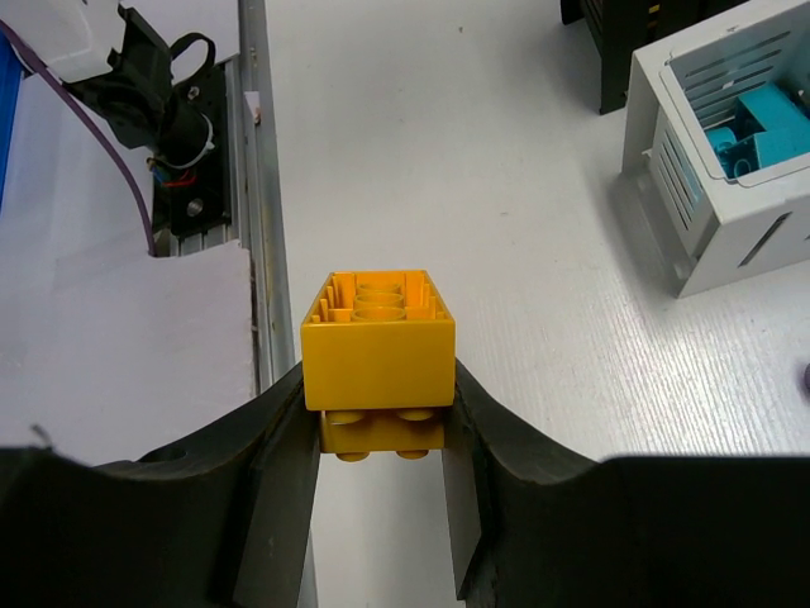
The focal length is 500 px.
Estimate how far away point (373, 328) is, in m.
0.10
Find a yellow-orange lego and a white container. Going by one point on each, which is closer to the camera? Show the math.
Yellow-orange lego: at (377, 329), depth ≈ 10.2 cm
White container: at (743, 227), depth ≈ 23.4 cm
Compare the depths: 10.2 < 23.4
Closer: yellow-orange lego
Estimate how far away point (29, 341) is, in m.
0.56
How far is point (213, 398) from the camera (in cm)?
44.9
